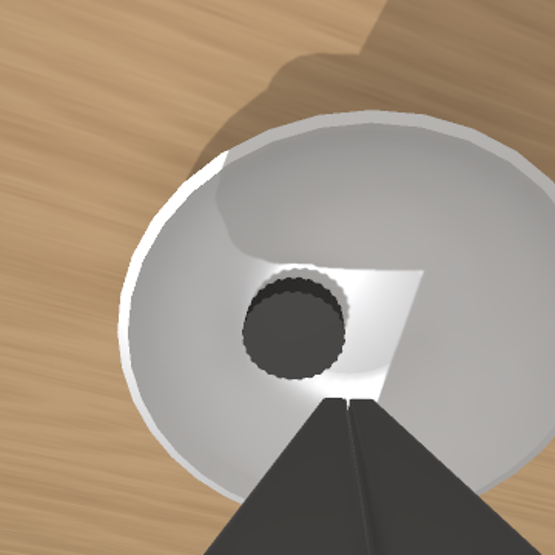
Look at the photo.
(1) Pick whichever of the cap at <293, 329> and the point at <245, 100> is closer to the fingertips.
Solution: cap at <293, 329>
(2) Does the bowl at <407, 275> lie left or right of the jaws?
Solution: right
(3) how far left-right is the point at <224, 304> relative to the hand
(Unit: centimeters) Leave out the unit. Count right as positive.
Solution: -4.3
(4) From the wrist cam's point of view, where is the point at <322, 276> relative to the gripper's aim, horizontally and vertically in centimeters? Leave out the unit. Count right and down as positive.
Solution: -0.5, -0.9
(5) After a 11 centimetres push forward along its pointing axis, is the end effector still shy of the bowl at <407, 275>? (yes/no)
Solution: no
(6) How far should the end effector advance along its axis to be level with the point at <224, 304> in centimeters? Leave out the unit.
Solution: 5.7
